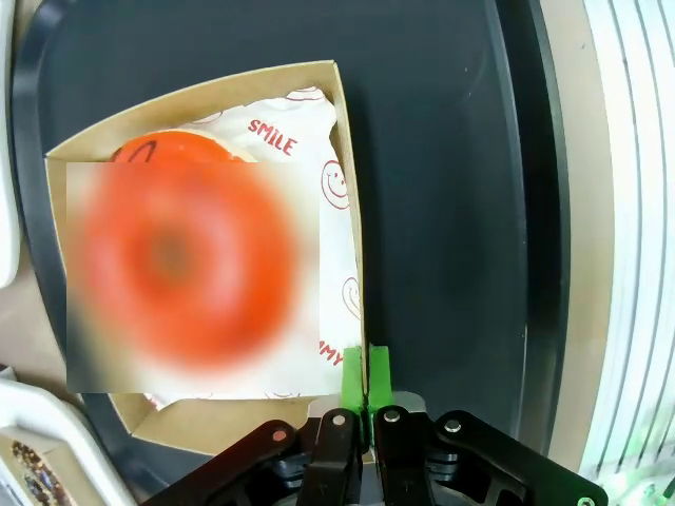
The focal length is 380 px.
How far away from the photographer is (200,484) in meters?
0.077

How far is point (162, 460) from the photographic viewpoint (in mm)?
208

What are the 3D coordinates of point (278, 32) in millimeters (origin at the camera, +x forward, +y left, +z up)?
(135, 24, 92)

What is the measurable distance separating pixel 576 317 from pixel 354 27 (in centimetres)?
14.6

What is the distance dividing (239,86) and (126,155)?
56 mm

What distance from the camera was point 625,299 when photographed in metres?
0.262

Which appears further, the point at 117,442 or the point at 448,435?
the point at 117,442

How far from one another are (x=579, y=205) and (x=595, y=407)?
0.338 feet

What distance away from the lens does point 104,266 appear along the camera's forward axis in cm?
14.4

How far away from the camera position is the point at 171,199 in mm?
135

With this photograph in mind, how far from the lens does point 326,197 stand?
0.447 ft

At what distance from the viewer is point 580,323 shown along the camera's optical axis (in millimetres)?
135

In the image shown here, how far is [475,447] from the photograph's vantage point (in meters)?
0.085

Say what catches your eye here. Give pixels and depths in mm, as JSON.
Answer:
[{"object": "cardboard box", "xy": [348, 190], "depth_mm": 132}]

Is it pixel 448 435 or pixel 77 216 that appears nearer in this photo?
pixel 448 435

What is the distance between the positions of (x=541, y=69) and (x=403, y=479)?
0.137 meters

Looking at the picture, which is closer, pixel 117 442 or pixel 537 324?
pixel 537 324

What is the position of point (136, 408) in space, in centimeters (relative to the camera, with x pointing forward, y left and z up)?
(16.6, 10.2, -7.6)
